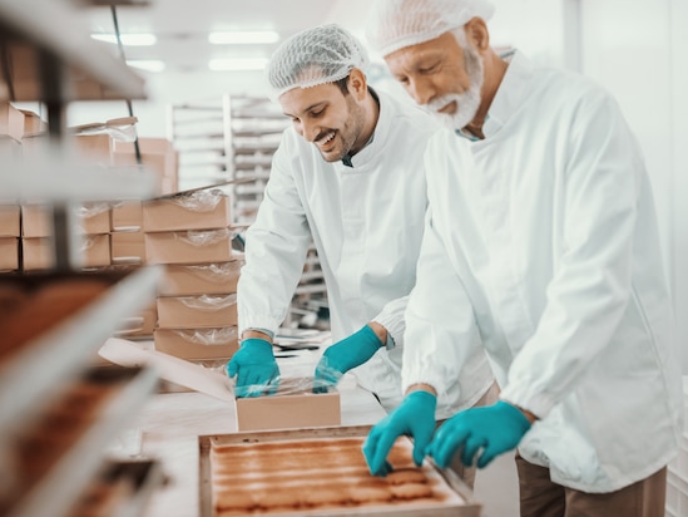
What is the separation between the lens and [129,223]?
3.07 meters

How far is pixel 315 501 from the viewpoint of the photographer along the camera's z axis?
114 centimetres

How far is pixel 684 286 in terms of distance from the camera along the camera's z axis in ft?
9.15

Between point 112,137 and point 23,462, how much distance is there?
2395mm

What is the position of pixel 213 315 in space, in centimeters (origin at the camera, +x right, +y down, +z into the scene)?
(-46, 20, 254)

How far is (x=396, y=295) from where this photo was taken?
6.80ft

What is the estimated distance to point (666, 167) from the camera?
112 inches

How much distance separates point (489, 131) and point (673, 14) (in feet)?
5.78

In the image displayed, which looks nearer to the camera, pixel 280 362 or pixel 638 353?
pixel 638 353

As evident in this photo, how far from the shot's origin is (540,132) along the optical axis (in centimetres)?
137

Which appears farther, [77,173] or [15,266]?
[15,266]

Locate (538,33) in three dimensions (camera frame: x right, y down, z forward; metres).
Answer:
(1.03, -1.20, 3.86)

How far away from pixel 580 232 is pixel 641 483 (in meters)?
0.50

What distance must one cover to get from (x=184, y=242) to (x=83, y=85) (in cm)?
172

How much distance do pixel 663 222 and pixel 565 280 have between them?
1878mm

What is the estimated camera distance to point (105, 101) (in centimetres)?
99

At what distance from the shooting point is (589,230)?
123 cm

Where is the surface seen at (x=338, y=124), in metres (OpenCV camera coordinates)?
(-0.01, -0.36, 1.93)

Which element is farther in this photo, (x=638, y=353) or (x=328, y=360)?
(x=328, y=360)

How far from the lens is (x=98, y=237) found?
2.95 m

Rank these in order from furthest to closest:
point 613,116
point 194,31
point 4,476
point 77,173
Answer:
point 194,31
point 613,116
point 77,173
point 4,476

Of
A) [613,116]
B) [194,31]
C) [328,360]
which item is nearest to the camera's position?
[613,116]

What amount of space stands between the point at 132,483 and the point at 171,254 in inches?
67.6
